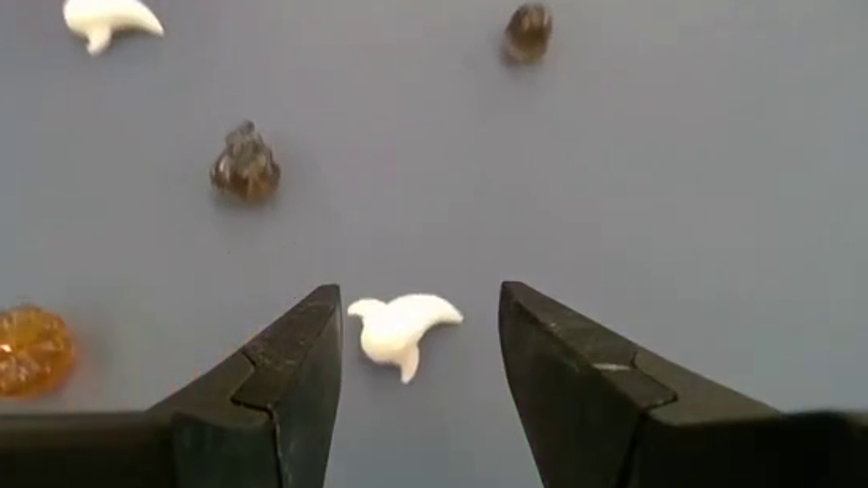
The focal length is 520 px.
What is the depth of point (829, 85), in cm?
21.3
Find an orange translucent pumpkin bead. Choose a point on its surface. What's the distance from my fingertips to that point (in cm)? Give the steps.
Where the fingertips would meet: at (419, 319), depth ≈ 10.9 cm
Orange translucent pumpkin bead: at (24, 348), depth ≈ 13.0 cm
Forward = object depth - fingertip depth = 13.0 - 10.9 = 2.1 cm
Right of the fingertips ≈ -9.7 cm
Down from the fingertips ≈ 1.1 cm
Straight-line distance = √(forward² + right² + down²) = √(2.1² + (-9.7)² + 1.1²) = 10.0 cm
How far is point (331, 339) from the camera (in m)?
0.090
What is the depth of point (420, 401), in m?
0.143
